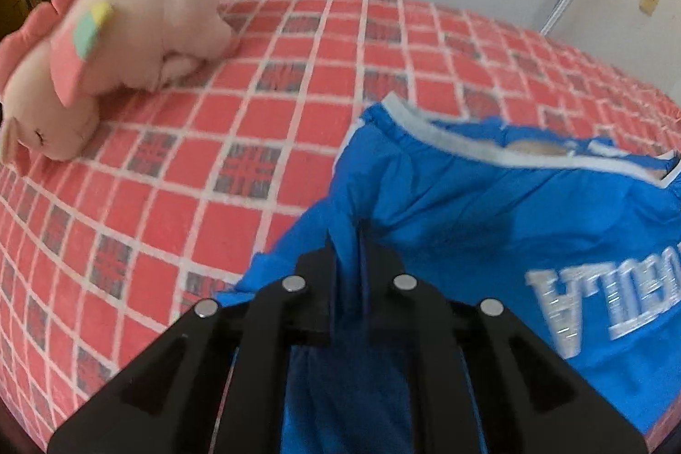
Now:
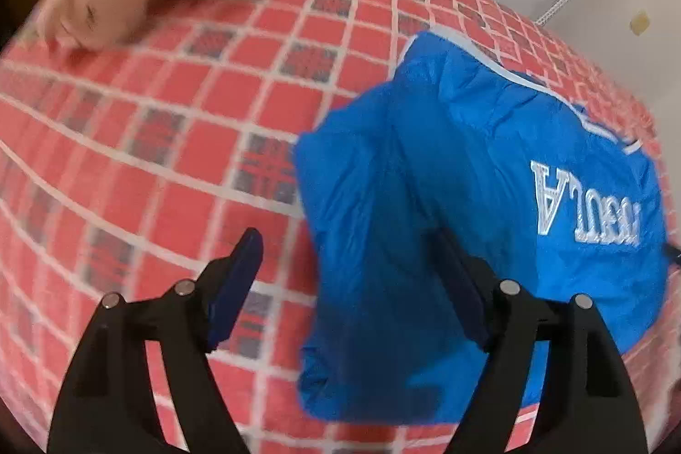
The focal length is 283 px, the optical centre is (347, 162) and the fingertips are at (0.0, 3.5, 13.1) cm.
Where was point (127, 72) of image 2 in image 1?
[84, 190]
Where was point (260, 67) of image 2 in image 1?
[194, 186]
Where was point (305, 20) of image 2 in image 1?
[248, 107]
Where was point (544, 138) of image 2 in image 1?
[560, 229]
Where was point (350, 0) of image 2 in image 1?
[304, 66]
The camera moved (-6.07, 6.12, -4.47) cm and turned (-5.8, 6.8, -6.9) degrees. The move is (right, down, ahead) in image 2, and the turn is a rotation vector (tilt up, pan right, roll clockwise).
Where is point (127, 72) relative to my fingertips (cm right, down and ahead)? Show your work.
Same point in image 1: (84, 190)
Lens distortion: too large to triangulate
Depth by eye ≈ 18.7 cm
Right of the camera ≈ -19.8 cm
Down from the camera ≈ -8.1 cm
From the fingertips = (right, down, depth) - fingertips = (-19.8, -8.1, 18.7) - (0.0, 3.5, 13.1) = (-19.8, -11.6, 5.6) cm
If I closed now, would that point be between the fingertips? no
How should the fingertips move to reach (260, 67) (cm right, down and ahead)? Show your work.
Same point in image 1: (194, 186)
Lens distortion: too large to triangulate
Depth by eye ≈ 21.5 cm
Right of the camera ≈ -7.1 cm
Down from the camera ≈ -7.8 cm
From the fingertips = (right, down, depth) - fingertips = (-7.1, -7.8, 21.5) - (0.0, 3.5, 13.1) = (-7.1, -11.3, 8.4) cm
If I closed now, would that point be between the fingertips? no
